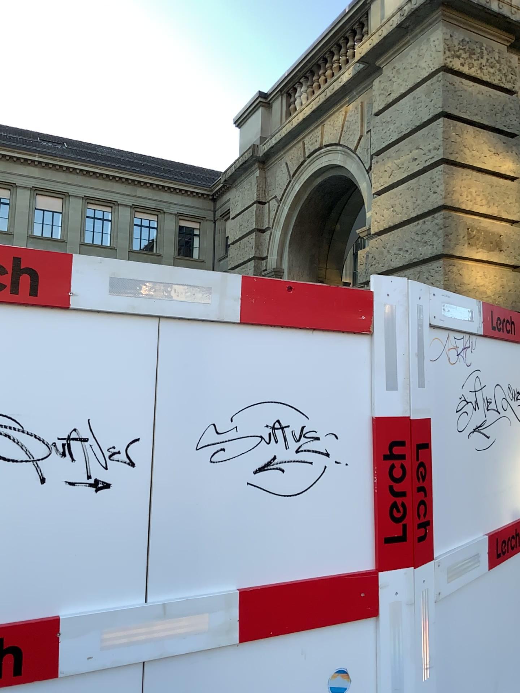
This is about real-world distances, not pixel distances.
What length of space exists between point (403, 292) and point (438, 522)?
910mm

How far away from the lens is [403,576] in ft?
6.56

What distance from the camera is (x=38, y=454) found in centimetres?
151

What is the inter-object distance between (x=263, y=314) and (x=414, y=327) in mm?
684

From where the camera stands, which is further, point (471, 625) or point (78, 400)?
point (471, 625)

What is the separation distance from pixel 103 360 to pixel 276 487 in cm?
67

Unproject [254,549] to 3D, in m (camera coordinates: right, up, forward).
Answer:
(-0.01, -0.65, 1.78)

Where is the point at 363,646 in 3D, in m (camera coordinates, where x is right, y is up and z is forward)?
(0.33, -0.99, 1.85)

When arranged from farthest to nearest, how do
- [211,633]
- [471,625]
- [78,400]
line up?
1. [471,625]
2. [211,633]
3. [78,400]

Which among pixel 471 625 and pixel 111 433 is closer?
pixel 111 433

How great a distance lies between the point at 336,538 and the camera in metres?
1.85

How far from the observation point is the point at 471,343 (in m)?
2.51

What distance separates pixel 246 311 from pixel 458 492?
1.34 m

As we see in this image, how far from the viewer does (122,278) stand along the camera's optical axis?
161cm

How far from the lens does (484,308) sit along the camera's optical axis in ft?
8.24

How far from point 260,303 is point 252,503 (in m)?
0.62

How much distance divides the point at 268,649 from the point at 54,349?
3.57 ft

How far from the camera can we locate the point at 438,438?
89.0 inches

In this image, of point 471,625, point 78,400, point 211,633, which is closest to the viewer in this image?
point 78,400

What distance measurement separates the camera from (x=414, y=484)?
2121 mm

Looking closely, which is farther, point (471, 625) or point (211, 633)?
point (471, 625)

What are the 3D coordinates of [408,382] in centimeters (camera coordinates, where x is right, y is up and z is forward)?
(56, -16, 215)

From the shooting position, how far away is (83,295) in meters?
1.56
